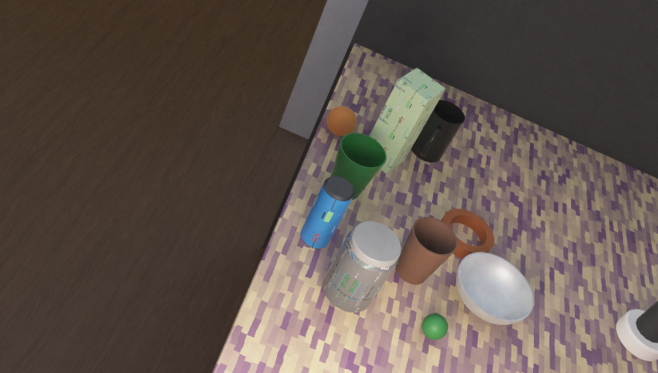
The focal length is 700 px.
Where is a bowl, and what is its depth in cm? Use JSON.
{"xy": [493, 289], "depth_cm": 127.4}
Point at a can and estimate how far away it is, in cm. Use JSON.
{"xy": [327, 212], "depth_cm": 113.5}
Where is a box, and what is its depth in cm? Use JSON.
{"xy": [405, 116], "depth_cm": 131.3}
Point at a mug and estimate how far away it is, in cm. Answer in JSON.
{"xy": [438, 131], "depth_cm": 139.7}
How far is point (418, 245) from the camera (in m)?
1.152
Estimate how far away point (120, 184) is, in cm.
223.9
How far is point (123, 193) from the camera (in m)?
2.219
